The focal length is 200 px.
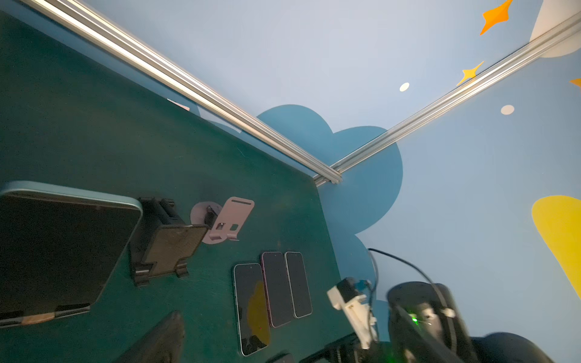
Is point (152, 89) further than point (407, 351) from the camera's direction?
Yes

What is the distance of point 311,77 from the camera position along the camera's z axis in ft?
1.54

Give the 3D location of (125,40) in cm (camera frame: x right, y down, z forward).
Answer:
(-24.1, -22.6, 30.5)

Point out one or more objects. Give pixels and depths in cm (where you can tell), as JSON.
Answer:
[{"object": "empty pink stand", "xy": [226, 220], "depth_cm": 34.5}, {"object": "dark phone", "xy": [63, 248], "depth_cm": 14.3}, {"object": "wooden phone stand", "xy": [34, 319]}, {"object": "empty black stand", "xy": [163, 245], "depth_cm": 24.6}]

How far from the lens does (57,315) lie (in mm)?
183

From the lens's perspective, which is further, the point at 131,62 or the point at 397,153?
the point at 397,153

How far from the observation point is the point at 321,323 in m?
0.54

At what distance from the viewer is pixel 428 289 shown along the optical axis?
25.7cm

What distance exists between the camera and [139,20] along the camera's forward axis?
12.71 inches

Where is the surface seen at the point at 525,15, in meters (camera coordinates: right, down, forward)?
(0.521, -0.380, 0.446)

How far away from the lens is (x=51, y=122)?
274 millimetres

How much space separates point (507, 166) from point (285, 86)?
60.8 centimetres

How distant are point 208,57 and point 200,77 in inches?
1.79

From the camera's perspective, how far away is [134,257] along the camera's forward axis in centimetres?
27.7

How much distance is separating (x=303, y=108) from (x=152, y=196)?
1.328ft

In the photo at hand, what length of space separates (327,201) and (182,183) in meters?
0.58

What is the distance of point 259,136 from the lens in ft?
1.71

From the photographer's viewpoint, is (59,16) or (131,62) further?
(131,62)
